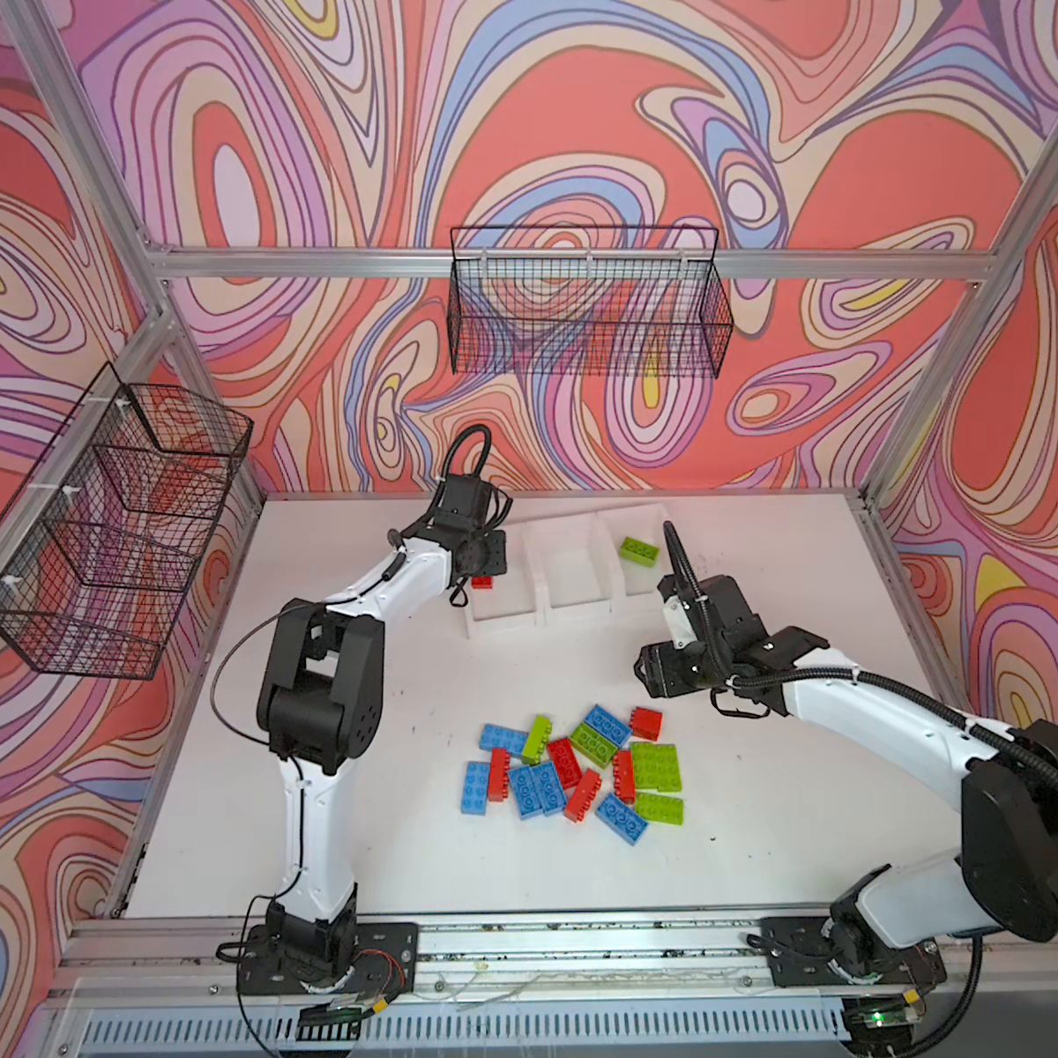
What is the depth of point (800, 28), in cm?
76.1
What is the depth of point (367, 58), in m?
0.77
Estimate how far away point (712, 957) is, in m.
0.76
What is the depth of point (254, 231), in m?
0.91
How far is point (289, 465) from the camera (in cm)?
123.1
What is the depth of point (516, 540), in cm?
110.4
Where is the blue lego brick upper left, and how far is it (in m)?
(512, 741), 0.908 m
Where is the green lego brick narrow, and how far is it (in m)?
(541, 726), 0.910 m
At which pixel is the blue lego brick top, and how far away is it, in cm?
(612, 728), 91.8 cm
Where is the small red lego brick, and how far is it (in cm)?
(644, 722), 92.8 cm
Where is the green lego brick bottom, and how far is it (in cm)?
(653, 808), 85.2 cm
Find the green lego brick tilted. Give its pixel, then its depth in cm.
(601, 749), 89.5 cm
